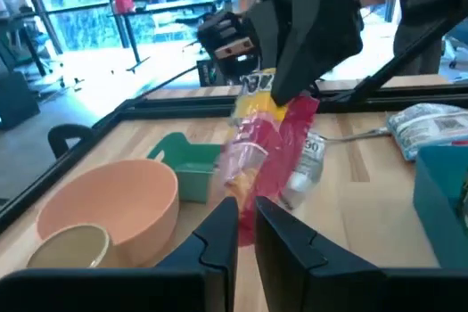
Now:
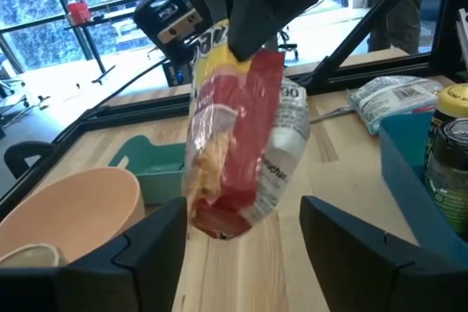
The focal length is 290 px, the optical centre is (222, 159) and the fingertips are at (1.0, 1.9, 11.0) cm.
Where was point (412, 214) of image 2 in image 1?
[440, 245]
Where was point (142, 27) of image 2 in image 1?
[202, 41]
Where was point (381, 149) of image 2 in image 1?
[416, 177]
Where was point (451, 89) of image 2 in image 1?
out of view
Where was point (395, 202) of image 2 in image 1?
[423, 231]
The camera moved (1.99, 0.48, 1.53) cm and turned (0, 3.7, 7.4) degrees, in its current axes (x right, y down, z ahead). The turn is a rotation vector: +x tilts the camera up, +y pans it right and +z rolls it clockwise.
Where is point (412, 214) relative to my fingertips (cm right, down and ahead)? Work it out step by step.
In image 1: (440, 245)
Lens distortion: small
With the camera's turn undone = (440, 245) rotated by (0, -3.7, -7.4) degrees = (421, 215)
Shift in x = 421 - 412 = 9 px, too small to triangulate
Estimated depth ≈ 26.1 cm
Right of the camera ≈ 17.4 cm
Down from the camera ≈ 5.0 cm
From the fingertips = (right, down, depth) - fingertips = (17.4, 5.0, 26.1) - (1.0, 1.9, 11.0) = (16.4, 3.1, 15.1) cm
Between the fingers? no
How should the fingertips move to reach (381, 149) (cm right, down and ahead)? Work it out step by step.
In image 1: (416, 177)
Lens distortion: small
With the camera's turn undone = (416, 177) rotated by (0, -3.7, -7.4) degrees = (391, 153)
Shift in x = 391 - 381 = 10 px
Pixels from centre = 391 - 222 = 169 px
Depth = (focal length · move right - pixels from centre · move ahead) / shift = (290 · 1.99 - 169 · 1.53) / 10 = (577.1 - 258.57) / 10 = 318.53 / 10 = 31.9 cm
Right of the camera ≈ 17.8 cm
Down from the camera ≈ -1.2 cm
From the fingertips = (right, down, depth) - fingertips = (17.8, -1.2, 31.9) - (1.0, 1.9, 11.0) = (16.8, -3.1, 20.9) cm
Between the fingers? no
